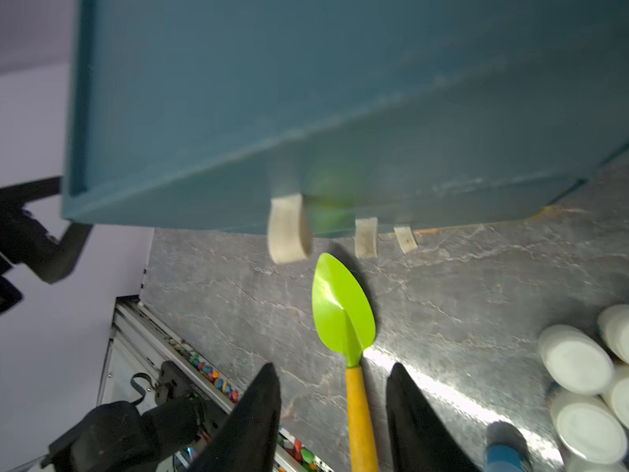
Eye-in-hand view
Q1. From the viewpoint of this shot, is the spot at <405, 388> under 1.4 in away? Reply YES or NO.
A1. NO

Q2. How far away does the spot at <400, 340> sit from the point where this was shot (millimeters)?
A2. ~252 mm

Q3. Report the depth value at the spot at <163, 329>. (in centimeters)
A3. ~47.6 cm

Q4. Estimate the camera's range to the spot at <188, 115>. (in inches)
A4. ~2.4 in

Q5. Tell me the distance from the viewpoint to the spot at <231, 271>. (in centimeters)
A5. ~38.8 cm

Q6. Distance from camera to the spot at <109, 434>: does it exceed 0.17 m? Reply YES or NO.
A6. YES

